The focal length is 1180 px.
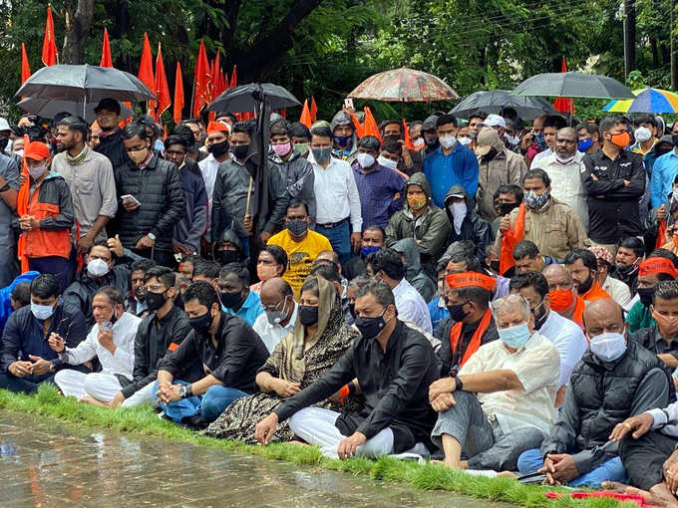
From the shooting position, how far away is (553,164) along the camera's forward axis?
42.2 feet

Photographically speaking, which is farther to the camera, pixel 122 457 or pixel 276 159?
pixel 276 159

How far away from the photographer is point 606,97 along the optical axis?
47.5 ft

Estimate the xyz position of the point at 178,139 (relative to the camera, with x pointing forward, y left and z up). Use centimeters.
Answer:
(1341, 182, 130)

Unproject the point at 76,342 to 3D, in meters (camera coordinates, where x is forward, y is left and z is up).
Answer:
(11.67, 2.61, -0.88)

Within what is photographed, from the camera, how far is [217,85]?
21.2 metres

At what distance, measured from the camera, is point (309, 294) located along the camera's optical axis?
9469mm

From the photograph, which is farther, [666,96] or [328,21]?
[328,21]

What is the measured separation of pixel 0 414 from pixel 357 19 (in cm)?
1828

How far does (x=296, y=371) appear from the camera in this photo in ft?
31.2

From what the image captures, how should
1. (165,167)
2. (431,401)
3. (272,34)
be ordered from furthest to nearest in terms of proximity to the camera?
(272,34) > (165,167) > (431,401)

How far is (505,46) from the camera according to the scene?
107ft

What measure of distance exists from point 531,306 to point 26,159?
596 centimetres

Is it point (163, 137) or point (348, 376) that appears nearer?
point (348, 376)

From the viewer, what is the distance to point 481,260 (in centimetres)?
1246

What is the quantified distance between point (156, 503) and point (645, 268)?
15.6ft

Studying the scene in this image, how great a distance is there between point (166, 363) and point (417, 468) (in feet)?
11.1

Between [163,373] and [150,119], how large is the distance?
546cm

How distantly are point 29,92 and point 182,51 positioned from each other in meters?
9.53

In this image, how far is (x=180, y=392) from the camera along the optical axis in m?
9.98

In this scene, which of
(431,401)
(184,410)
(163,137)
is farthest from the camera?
(163,137)

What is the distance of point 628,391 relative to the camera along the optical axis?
763 centimetres

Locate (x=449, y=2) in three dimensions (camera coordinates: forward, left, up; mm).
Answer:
(30734, -2877, 6575)
